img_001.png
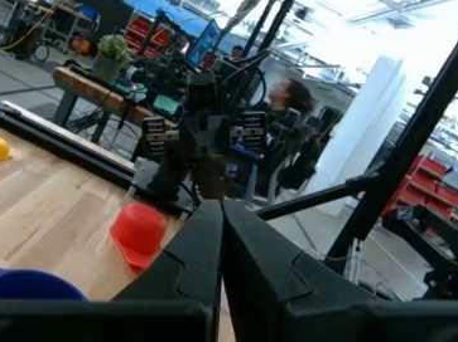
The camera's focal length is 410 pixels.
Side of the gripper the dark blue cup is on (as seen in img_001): left
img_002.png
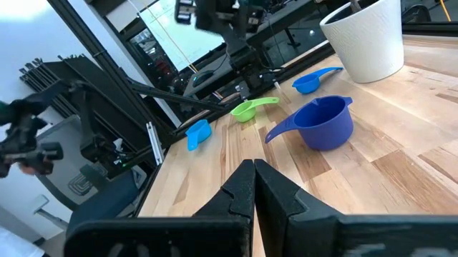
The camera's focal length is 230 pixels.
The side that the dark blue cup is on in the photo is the right.
